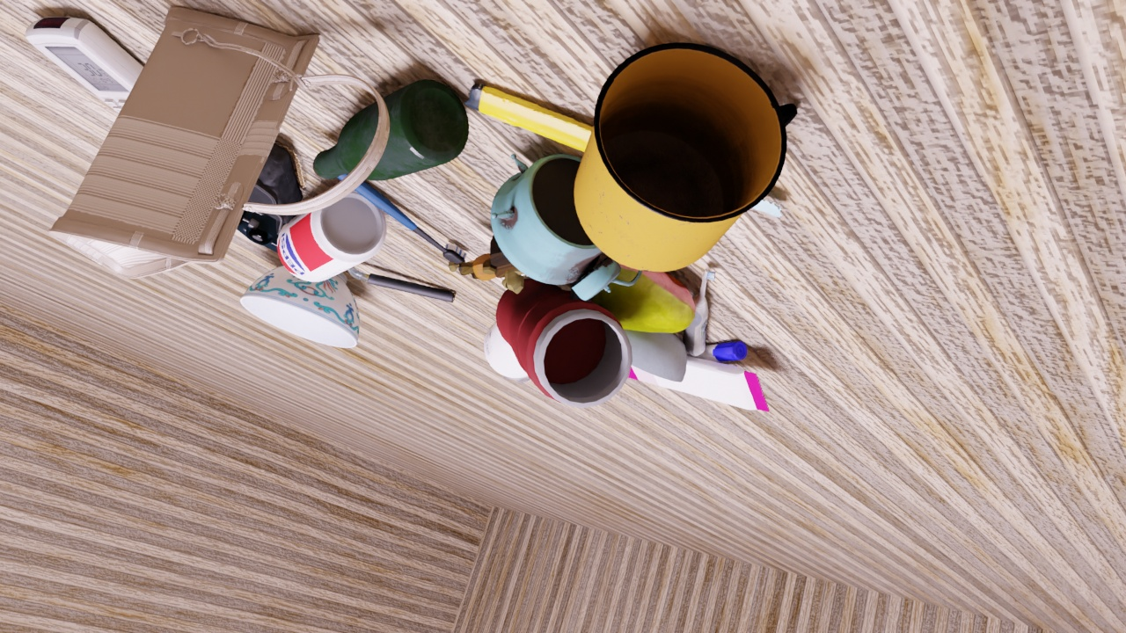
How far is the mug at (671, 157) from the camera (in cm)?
45.8
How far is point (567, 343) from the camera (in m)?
0.671
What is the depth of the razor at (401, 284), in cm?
92.2
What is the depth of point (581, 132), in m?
0.523
